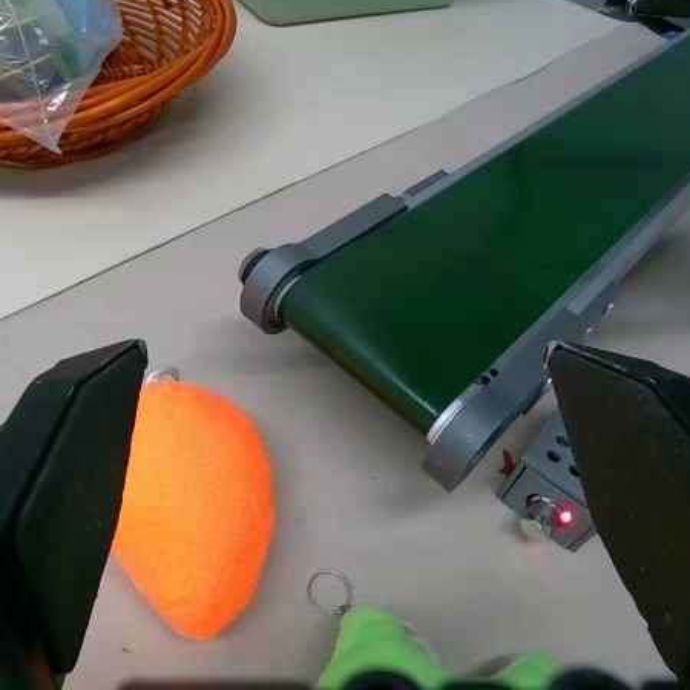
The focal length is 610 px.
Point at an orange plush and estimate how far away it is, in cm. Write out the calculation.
Position in the image: (193, 537)
Edge pixels: (176, 631), (219, 394)
Apparent size = sqrt((219 - 176)^2 + (631 - 394)^2) = 241 px
True size: about 8.5 cm
Depth = focal length * true size / apparent size = 610 * 8.5 / 241 = 21.5 cm
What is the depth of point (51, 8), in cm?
33.5
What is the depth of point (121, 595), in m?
0.22
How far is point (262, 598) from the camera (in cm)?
22.2
